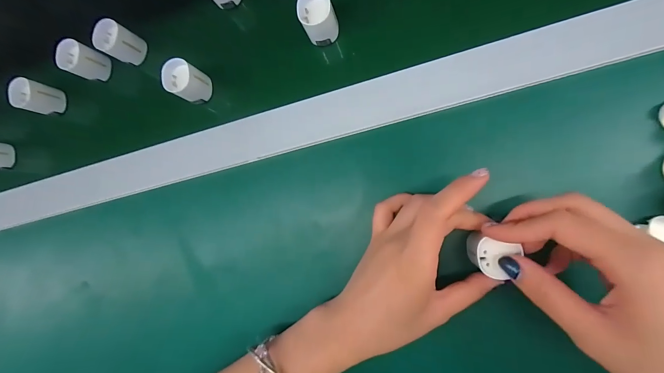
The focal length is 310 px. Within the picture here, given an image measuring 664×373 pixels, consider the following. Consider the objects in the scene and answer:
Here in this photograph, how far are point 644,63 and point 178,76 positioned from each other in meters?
0.37

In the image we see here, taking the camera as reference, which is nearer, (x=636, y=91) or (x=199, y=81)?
(x=636, y=91)

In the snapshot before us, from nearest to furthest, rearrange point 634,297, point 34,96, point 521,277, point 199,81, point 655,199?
point 634,297 → point 521,277 → point 655,199 → point 199,81 → point 34,96

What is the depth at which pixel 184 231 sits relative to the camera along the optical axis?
0.30 metres

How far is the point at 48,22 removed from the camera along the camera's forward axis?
32.00 inches

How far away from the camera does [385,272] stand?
20.5cm

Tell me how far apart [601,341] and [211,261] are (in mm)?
288

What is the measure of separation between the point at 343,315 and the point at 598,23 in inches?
11.47

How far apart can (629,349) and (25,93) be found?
519 millimetres

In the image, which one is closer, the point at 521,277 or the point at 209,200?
the point at 521,277

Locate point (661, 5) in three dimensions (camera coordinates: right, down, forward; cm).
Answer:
(23.5, -12.9, 22.1)

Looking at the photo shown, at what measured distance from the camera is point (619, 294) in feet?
0.50

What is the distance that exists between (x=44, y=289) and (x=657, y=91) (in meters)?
0.57

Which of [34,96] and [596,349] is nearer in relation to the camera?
[596,349]

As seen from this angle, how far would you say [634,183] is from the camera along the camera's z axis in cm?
22.0

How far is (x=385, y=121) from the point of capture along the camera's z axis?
273mm

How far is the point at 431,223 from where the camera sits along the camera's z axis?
186 millimetres

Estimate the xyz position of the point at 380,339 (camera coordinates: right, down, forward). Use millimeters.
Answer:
(32, 102, 206)

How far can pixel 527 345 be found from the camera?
259mm

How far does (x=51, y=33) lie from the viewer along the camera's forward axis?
82.2cm

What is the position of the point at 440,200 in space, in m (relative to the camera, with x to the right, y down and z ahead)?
(0.065, 0.009, 0.187)

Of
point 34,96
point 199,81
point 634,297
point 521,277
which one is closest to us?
point 634,297

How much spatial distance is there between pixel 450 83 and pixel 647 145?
0.471 ft
